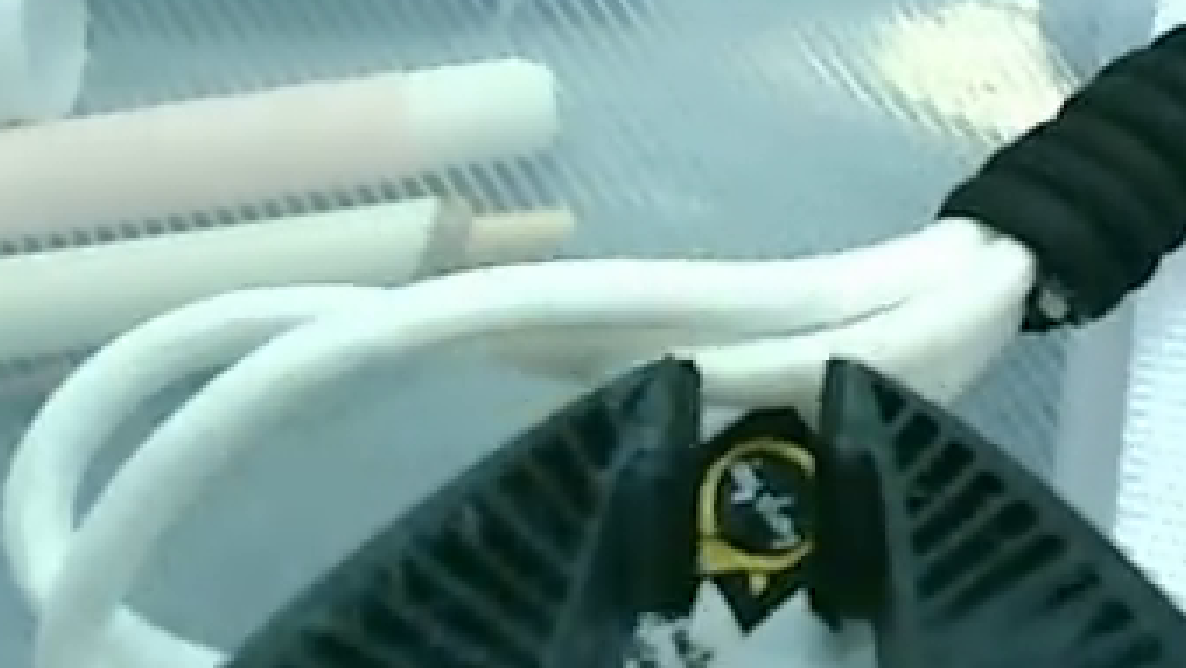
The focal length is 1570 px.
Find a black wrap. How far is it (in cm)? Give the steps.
Location: (1124, 162)
Edge pixels: (1073, 95), (1185, 239)
Size in pixels = sqrt((1185 - 1073)^2 + (239 - 95)^2) = 182 px
Physical size ≈ 1.7 cm
Distance from the camera = focal length * physical size / size in pixels = 1570 * 1.7 / 182 = 14.7 cm
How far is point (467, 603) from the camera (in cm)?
9.5
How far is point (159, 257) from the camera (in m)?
0.162
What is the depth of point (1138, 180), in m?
0.148
